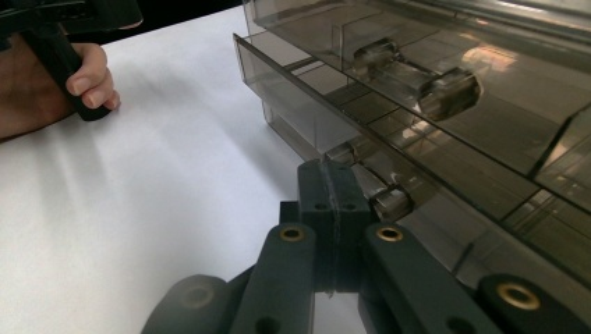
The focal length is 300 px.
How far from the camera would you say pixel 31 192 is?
0.20m

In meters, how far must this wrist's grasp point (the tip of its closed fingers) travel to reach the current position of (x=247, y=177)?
0.08

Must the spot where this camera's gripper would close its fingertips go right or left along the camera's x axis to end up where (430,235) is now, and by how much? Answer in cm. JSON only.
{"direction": "right", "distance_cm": 2.9}

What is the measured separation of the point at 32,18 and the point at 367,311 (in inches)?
7.60

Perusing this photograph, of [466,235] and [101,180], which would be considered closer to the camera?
[466,235]

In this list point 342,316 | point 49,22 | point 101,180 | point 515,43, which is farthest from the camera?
point 101,180

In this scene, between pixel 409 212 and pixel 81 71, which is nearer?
pixel 409 212

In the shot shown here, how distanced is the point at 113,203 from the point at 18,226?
55 millimetres

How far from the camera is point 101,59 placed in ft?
0.75

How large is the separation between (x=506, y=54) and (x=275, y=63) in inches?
3.80

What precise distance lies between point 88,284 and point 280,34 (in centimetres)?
14.9

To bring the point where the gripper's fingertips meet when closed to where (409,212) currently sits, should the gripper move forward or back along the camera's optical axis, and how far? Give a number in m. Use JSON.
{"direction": "back", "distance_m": 0.025}

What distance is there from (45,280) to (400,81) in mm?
184

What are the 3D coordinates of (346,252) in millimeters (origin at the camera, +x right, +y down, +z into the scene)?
(13, 22, 78)

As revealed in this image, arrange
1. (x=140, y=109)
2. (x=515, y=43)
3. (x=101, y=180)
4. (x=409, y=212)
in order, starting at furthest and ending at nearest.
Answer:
(x=140, y=109) → (x=101, y=180) → (x=409, y=212) → (x=515, y=43)

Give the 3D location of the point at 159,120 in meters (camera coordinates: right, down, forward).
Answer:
(-0.106, -0.036, 0.237)

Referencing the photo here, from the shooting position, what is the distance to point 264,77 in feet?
0.54

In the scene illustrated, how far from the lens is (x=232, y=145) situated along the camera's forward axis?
20.5cm

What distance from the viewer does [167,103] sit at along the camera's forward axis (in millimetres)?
253

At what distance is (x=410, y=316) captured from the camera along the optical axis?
49 mm

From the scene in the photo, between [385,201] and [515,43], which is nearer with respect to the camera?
[515,43]

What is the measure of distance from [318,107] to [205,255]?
0.09 m

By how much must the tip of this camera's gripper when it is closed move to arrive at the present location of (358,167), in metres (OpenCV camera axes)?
(0.013, -0.006, -0.008)

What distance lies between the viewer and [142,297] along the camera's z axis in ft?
0.45

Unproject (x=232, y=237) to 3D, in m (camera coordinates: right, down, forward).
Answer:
(-0.032, 0.036, 0.154)

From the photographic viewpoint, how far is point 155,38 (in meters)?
0.36

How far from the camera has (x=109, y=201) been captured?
182 millimetres
